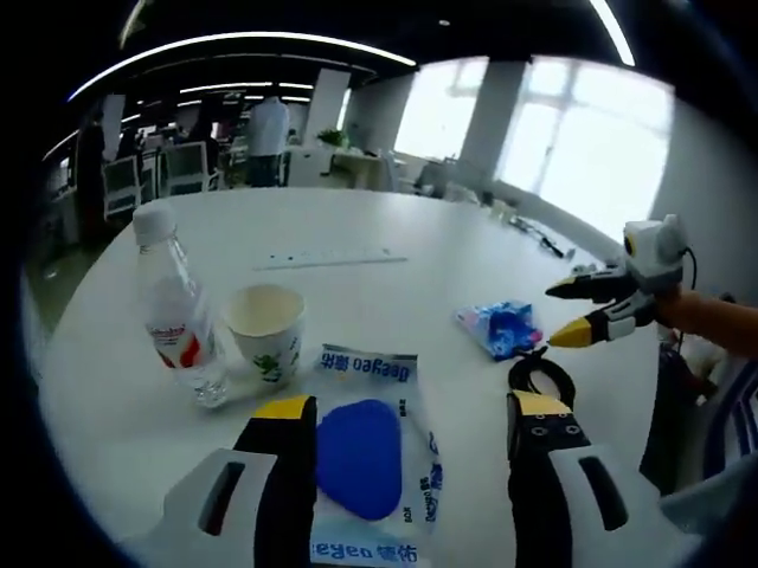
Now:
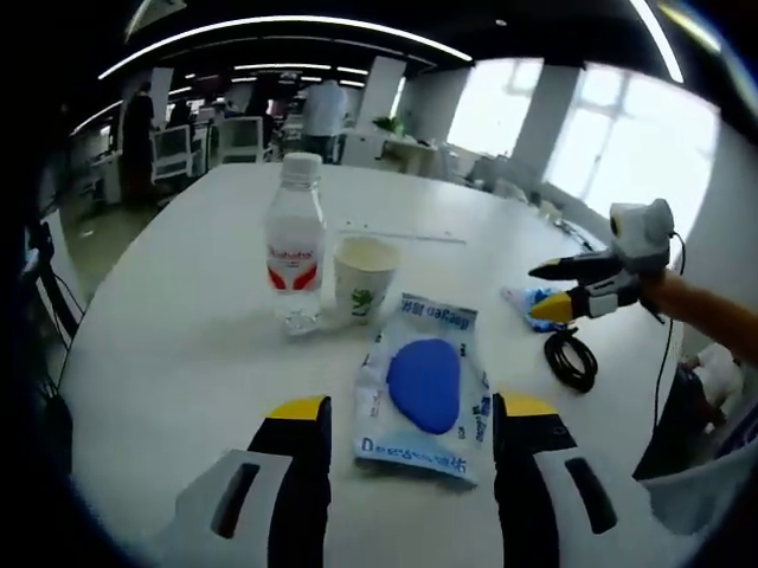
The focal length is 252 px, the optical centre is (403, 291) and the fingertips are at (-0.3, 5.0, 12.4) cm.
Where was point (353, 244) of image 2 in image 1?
[248, 299]
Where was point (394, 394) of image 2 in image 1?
[319, 478]
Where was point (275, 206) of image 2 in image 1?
[141, 274]
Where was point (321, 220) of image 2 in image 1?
[187, 286]
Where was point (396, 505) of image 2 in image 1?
out of view
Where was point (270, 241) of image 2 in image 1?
[147, 316]
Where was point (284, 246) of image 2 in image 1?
[156, 323]
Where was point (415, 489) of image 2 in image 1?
out of view
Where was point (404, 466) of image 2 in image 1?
[338, 565]
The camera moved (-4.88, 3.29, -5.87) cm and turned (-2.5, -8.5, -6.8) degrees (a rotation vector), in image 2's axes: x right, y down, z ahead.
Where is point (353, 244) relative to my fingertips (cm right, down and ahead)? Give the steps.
Same point in image 1: (248, 299)
Lens distortion: too large to triangulate
Depth ≈ 27.4 cm
Right of the camera ≈ -5.6 cm
Down from the camera ≈ -5.3 cm
From the fingertips = (right, down, depth) − fingertips = (-5.6, -5.3, 27.4) − (-0.3, 5.0, 12.4) = (-5.3, -10.3, 15.0) cm
Is that point where the fingertips would close? no
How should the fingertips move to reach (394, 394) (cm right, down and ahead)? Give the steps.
Same point in image 1: (319, 478)
Lens distortion: too large to triangulate
Depth ≈ 21.4 cm
Right of the camera ≈ -0.8 cm
Down from the camera ≈ 9.3 cm
From the fingertips = (right, down, depth) − fingertips = (-0.8, 9.3, 21.4) − (-0.3, 5.0, 12.4) = (-0.5, 4.3, 9.0) cm
Is that point where the fingertips would close? no
